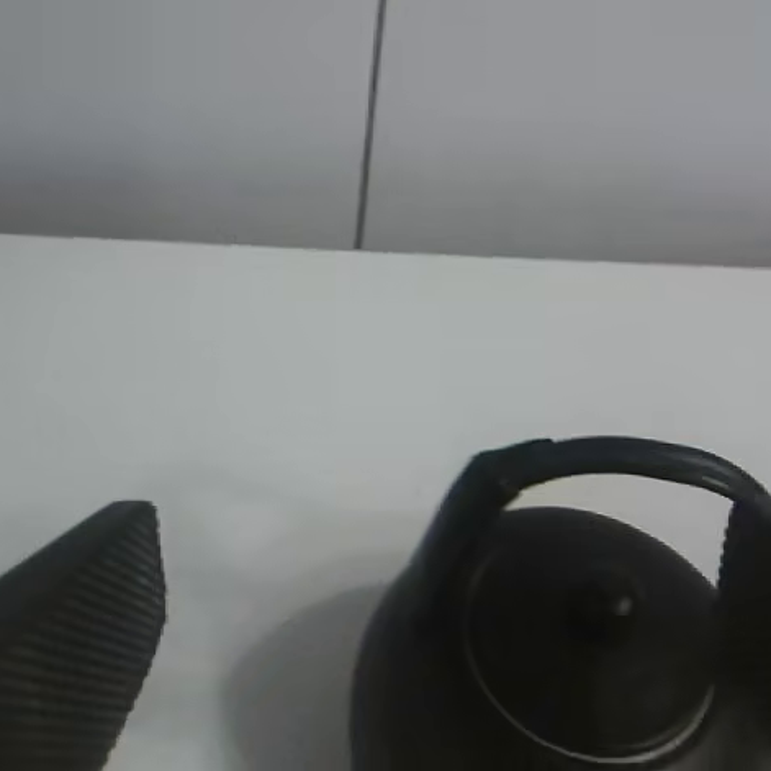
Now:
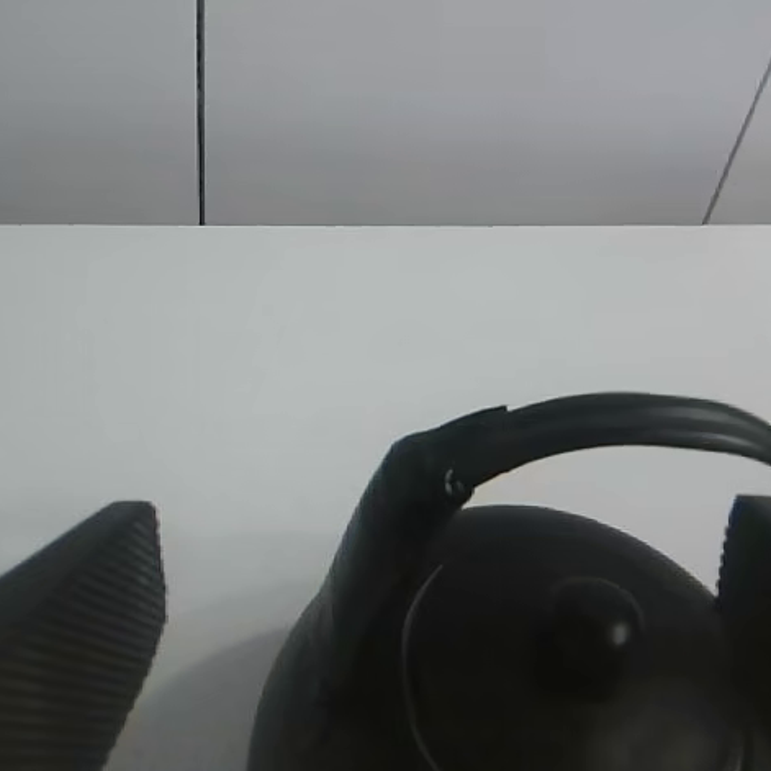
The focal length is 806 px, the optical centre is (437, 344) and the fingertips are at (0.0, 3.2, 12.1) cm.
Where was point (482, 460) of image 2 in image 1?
[528, 473]
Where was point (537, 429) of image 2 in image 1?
[570, 456]
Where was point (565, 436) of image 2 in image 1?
[589, 463]
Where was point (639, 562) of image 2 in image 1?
[646, 553]
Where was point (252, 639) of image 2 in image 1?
[360, 587]
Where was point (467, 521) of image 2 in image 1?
[515, 516]
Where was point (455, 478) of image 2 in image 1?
[509, 484]
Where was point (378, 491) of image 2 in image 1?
[457, 488]
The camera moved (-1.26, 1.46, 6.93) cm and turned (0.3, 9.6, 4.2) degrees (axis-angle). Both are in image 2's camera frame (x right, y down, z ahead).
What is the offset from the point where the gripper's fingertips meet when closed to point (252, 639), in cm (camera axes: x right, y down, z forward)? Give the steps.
Match in image 1: (360, 587)
Lens distortion: too large to triangulate
Estimated depth ~ 26.1 cm
Right of the camera = (x - centre x) * depth / focal length = (252 - 437) * 26.1 / 806 = -6.0 cm
Down from the camera = (y - centre y) * depth / focal length = (639 - 344) * 26.1 / 806 = 9.6 cm
Offset = (right, down, depth) - fingertips = (-6.0, 9.6, 26.1) - (0.0, 3.2, 12.1) = (-6.0, 6.4, 14.0) cm
Would the fingertips close on that exact spot? no
